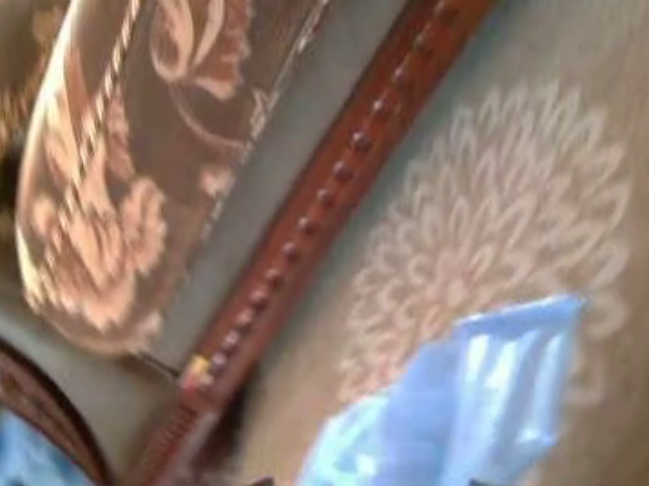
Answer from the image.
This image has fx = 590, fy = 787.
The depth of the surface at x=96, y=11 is 25.3 in.
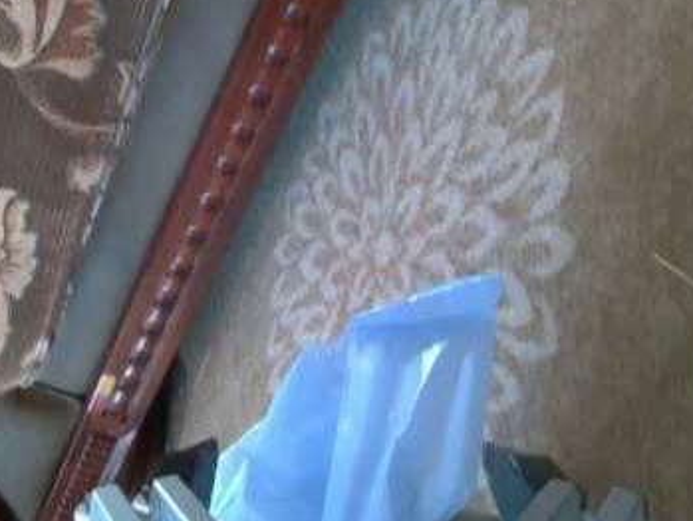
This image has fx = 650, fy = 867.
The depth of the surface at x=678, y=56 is 19.0 in.
